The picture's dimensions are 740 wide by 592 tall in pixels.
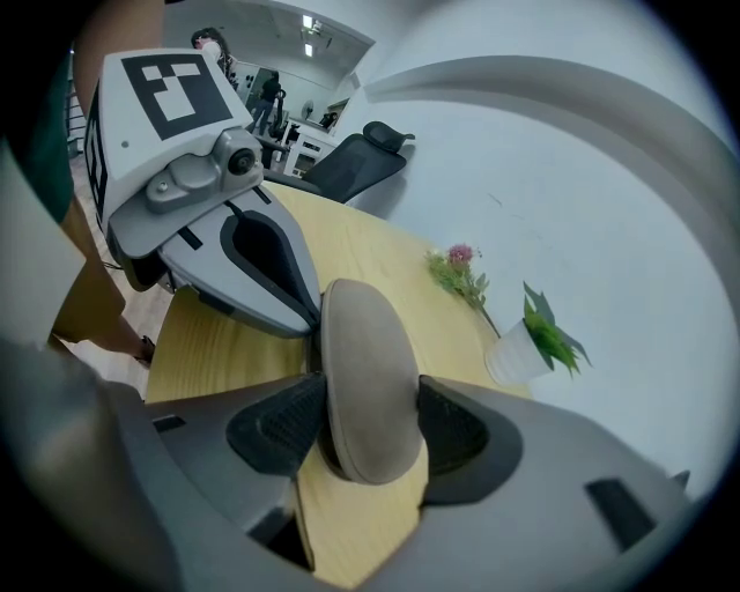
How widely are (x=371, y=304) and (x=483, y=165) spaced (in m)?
0.683

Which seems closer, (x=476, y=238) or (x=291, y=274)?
(x=291, y=274)

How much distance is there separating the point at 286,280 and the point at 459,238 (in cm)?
59.3

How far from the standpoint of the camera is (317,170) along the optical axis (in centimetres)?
84.9

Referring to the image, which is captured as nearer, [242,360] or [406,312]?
[242,360]

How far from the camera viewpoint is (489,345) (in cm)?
32.3

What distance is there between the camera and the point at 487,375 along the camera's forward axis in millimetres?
257

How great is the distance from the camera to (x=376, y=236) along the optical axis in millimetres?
380

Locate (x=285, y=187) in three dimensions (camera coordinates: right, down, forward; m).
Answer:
(-0.192, -0.230, 0.328)

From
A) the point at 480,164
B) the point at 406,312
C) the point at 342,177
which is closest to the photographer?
the point at 406,312

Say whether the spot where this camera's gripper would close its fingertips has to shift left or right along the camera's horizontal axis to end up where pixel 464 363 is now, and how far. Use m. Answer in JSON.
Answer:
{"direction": "right", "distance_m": 0.151}

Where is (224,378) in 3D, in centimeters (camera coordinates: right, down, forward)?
(-11.0, 6.4, 9.9)

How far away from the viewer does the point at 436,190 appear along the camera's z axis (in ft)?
2.101

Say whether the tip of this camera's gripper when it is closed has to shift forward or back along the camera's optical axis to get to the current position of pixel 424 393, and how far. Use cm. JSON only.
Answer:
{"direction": "back", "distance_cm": 2.3}

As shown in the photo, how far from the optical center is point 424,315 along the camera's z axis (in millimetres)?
278

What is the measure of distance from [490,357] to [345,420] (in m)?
0.301

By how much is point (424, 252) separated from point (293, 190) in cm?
36.8

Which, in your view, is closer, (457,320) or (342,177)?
(457,320)

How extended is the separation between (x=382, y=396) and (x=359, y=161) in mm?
1008

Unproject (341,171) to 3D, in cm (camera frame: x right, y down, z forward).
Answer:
(-16.1, -62.6, 79.8)

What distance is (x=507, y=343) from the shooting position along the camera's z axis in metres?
0.245

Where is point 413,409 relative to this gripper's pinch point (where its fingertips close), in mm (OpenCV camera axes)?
(30, 13, -20)

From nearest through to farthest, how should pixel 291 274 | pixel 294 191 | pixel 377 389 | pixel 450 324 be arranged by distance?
1. pixel 377 389
2. pixel 291 274
3. pixel 450 324
4. pixel 294 191

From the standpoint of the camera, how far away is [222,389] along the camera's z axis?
94 millimetres

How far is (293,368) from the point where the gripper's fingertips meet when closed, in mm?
67

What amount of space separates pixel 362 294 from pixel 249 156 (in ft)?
0.371

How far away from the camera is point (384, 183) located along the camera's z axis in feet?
3.139
